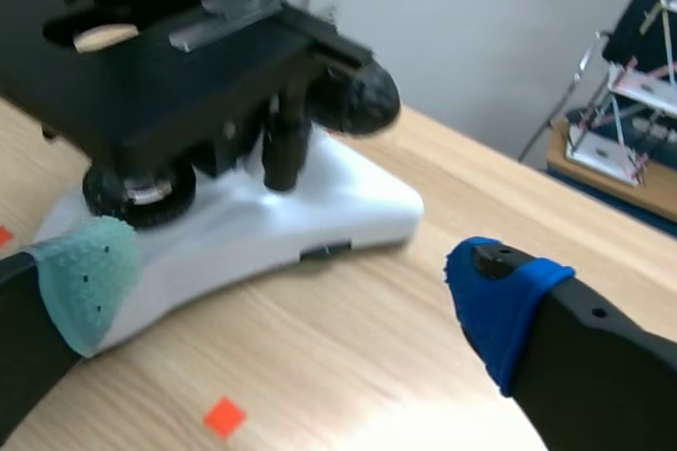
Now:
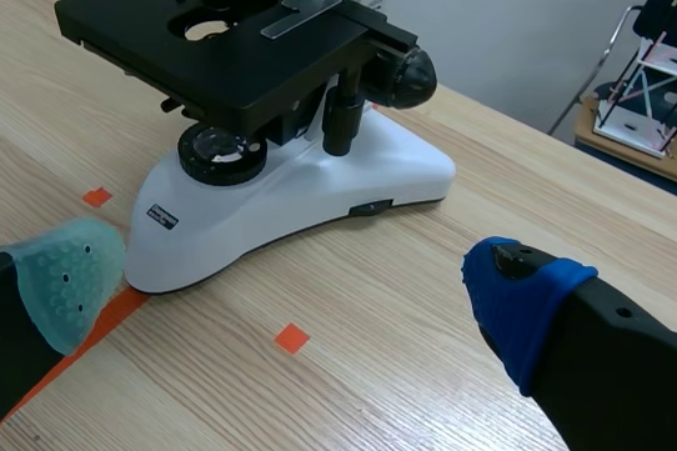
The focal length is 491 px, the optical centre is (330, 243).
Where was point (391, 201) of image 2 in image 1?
[349, 243]
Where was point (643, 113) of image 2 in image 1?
[615, 139]
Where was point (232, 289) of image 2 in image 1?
[156, 354]
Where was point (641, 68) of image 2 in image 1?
[611, 94]
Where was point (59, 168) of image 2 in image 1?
out of view
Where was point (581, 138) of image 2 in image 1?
[553, 164]
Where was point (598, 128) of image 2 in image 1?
[570, 154]
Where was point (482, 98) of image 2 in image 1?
[452, 121]
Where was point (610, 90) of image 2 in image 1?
[580, 115]
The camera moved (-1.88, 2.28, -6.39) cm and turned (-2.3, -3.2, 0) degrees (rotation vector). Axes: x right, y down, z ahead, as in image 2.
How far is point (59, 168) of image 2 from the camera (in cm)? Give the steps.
Match in image 1: out of view, so can't triangulate
Depth by eye: about 43.9 cm
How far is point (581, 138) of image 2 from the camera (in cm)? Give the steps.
Match in image 1: (553, 164)
Lens distortion: small
Corrected for the turn = (553, 164) rotated by (2.3, 3.2, 0) degrees = (589, 141)
Disparity in x = 589 - 581 = 8 px, too small to triangulate
Depth by eye: about 109.4 cm
